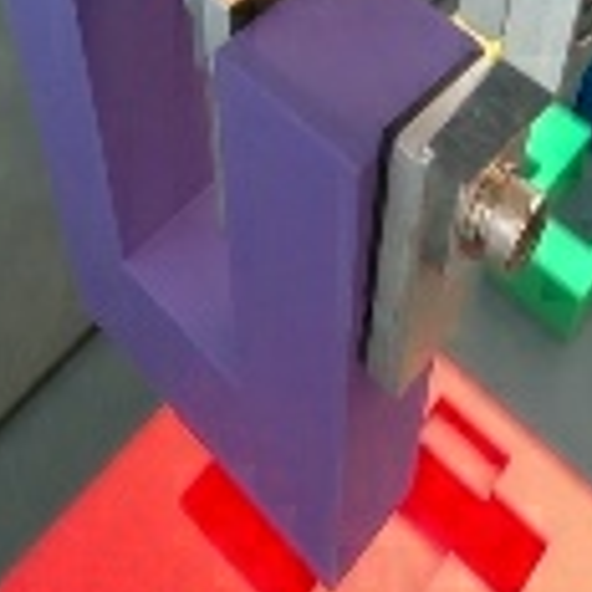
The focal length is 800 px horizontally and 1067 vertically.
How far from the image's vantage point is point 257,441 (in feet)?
0.641

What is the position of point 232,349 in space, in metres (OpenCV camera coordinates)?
(-0.016, 0.010, 0.198)

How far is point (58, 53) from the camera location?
0.615 ft

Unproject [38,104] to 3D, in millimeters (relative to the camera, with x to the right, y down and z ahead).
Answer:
(-66, -37, 210)

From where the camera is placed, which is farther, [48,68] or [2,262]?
[2,262]

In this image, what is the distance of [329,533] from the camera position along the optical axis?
0.614 feet

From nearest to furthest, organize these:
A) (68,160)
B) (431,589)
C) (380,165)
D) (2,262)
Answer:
(380,165) < (68,160) < (431,589) < (2,262)

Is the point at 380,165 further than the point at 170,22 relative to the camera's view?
No

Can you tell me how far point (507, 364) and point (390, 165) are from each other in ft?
1.186

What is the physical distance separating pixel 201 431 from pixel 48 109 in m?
0.074

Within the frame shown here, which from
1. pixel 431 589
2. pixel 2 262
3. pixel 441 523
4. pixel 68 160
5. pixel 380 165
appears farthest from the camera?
pixel 2 262

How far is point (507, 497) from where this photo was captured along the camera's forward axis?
36.2cm

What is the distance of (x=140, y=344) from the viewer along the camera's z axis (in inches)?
9.03

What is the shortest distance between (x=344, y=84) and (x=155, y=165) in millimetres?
87

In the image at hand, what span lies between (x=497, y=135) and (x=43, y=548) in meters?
0.275

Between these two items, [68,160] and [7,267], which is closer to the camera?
[68,160]

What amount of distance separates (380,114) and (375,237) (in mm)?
16

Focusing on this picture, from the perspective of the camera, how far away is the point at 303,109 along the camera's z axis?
0.130 metres

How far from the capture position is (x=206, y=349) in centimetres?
19.8

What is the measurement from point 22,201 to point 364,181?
353 millimetres

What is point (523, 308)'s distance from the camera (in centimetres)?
49.2

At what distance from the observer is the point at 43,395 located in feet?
1.462

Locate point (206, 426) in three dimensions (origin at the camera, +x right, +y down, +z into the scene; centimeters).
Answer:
(-2.4, 2.7, 21.7)
